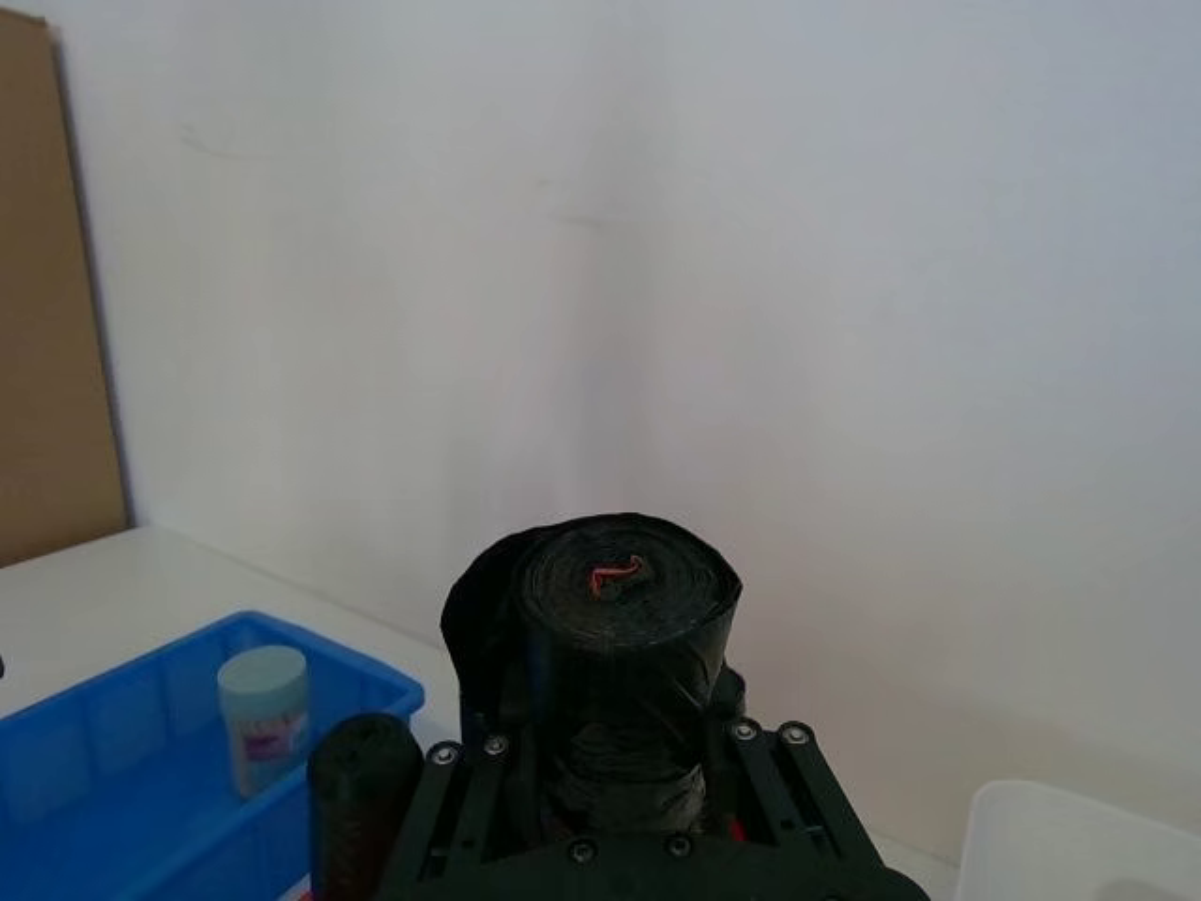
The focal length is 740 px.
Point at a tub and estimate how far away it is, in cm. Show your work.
Location: (265, 714)
Edges: (224, 721), (308, 721)
Span in the image = 308 − 224 = 84 px
Physical span ≈ 4.7 cm
Distance = focal length × physical span ÷ span in the image = 740 × 4.7 ÷ 84 = 41.4 cm
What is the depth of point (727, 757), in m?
0.14
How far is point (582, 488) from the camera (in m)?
0.50
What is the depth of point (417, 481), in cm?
58.3
